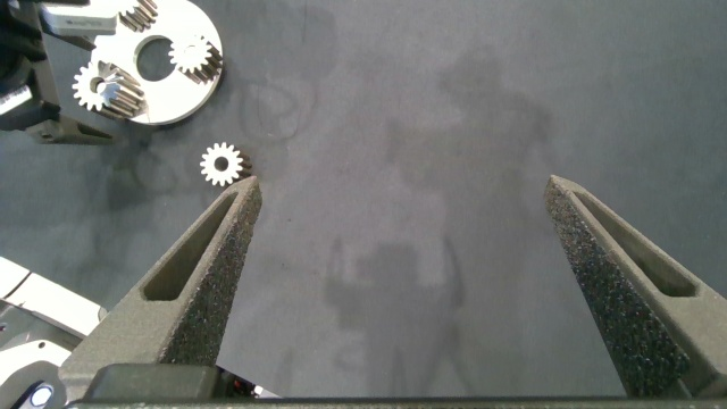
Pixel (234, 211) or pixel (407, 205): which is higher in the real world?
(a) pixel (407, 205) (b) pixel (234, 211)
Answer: (b)
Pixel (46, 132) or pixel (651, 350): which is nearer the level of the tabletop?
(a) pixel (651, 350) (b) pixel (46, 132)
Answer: (b)
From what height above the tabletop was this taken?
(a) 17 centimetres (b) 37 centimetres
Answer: (b)
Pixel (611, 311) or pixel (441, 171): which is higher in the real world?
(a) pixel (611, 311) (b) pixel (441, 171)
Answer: (a)
